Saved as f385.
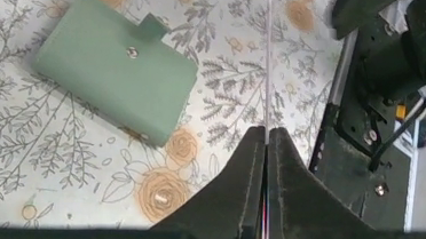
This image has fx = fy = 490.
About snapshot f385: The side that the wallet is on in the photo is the left.
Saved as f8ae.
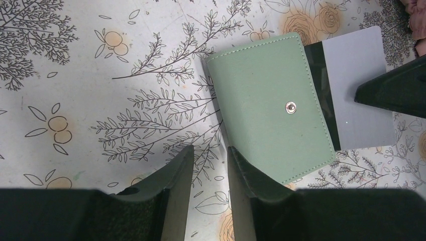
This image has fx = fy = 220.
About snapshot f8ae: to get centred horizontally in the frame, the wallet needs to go left.
